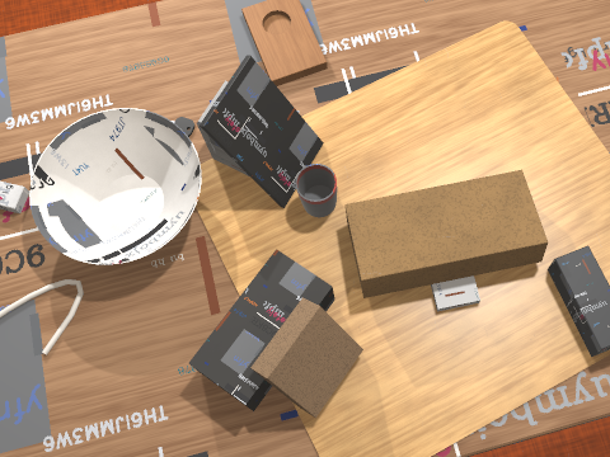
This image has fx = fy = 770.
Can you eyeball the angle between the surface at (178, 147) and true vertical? 41°
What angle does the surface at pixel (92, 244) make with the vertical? 46°
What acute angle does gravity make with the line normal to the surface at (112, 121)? 54°
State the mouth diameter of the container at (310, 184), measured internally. 0.035 meters
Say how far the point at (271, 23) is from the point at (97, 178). 0.244 meters
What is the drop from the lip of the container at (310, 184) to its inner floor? 0.041 meters
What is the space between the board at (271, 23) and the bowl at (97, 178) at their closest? 0.115 meters
